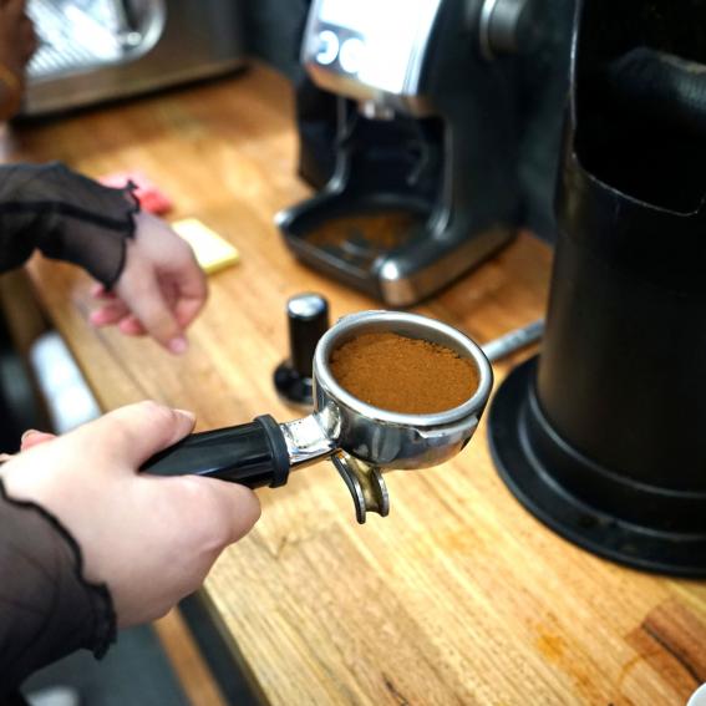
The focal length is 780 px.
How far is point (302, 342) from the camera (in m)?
0.589
